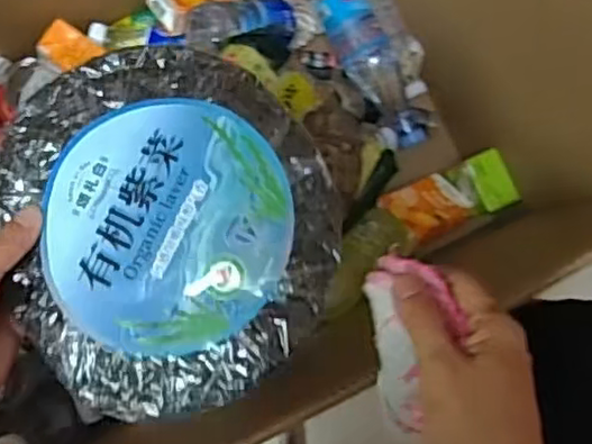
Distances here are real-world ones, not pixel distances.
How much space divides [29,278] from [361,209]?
1.665 ft

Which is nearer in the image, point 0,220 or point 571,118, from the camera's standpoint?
point 0,220

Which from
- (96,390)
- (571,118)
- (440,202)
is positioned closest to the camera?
(96,390)

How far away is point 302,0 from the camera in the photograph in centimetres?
89.6

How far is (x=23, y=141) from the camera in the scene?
418 mm

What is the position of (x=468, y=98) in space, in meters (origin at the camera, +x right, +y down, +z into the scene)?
(0.204, -0.147, 0.867)

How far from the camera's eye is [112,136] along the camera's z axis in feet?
1.356

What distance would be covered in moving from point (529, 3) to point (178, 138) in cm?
40.2

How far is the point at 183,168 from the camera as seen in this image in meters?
0.406

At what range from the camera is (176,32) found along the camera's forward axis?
82.2 centimetres

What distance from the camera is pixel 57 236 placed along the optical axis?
40.5cm

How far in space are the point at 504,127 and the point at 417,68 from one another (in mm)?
169

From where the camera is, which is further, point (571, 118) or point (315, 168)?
point (571, 118)

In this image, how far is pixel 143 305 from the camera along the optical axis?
0.393 metres

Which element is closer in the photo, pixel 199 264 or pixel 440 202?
pixel 199 264

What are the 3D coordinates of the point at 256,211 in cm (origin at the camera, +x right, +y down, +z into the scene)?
(-2.2, -0.6, 40.3)

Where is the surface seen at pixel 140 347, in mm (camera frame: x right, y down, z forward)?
(-83, 67, 390)

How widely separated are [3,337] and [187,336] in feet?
0.353

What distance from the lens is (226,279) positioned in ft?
1.297

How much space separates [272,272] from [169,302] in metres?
0.058

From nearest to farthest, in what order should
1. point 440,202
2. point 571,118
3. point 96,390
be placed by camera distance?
1. point 96,390
2. point 571,118
3. point 440,202

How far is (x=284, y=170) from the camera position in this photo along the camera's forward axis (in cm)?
40.9

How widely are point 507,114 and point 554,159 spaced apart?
77mm
